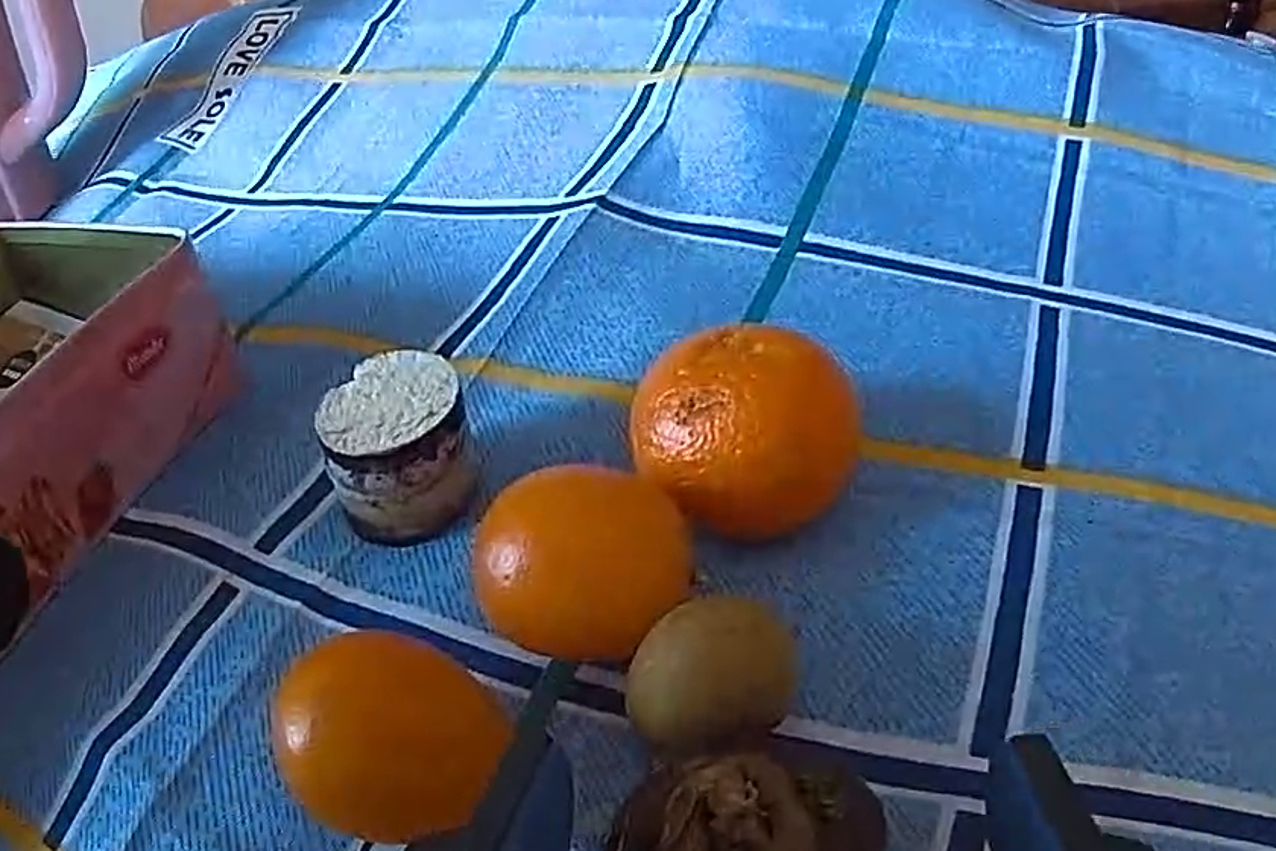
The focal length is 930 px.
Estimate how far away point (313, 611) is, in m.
0.173
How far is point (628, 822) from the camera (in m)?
0.128
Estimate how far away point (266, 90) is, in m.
0.351
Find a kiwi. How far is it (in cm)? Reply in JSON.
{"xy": [716, 669], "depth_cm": 14.3}
